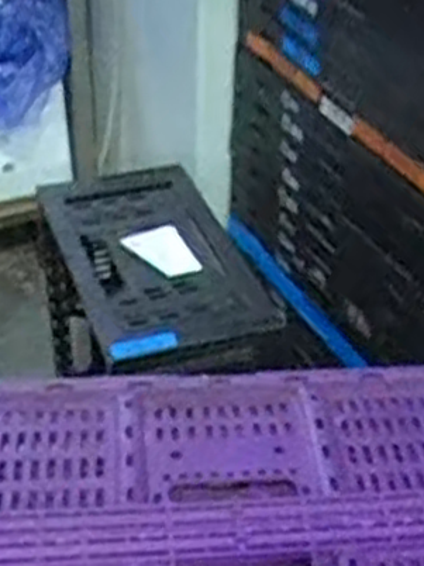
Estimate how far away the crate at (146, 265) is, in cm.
124.3
